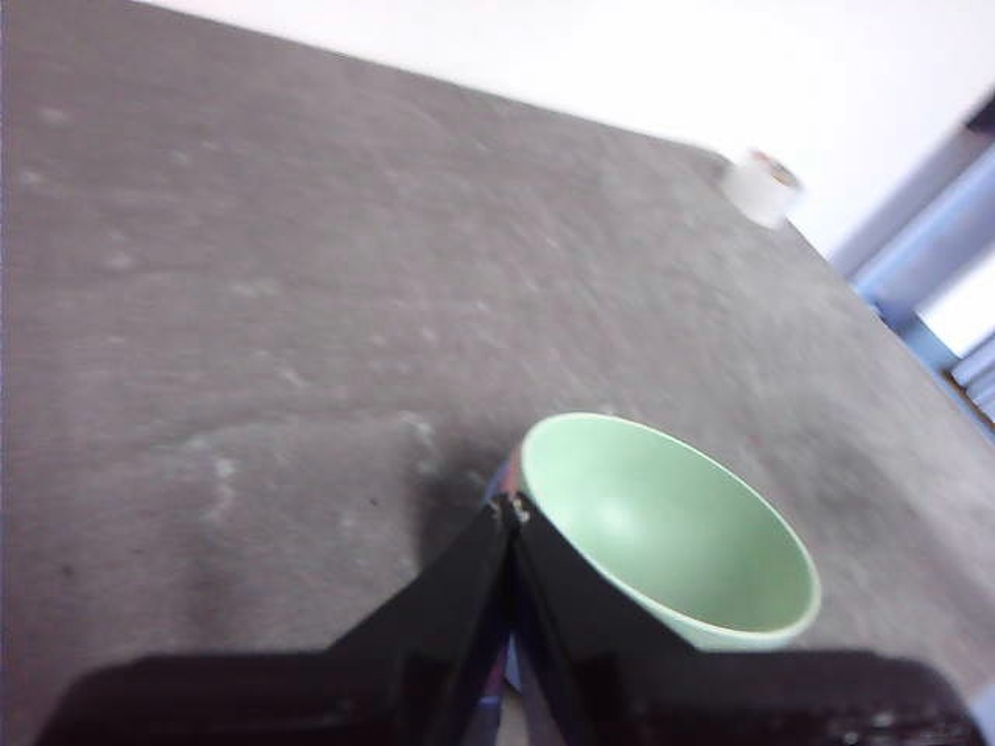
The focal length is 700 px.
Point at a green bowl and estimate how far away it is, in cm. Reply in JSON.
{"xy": [669, 524], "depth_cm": 40.9}
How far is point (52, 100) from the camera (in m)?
0.497
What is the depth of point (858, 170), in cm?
136.2
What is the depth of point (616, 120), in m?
1.035
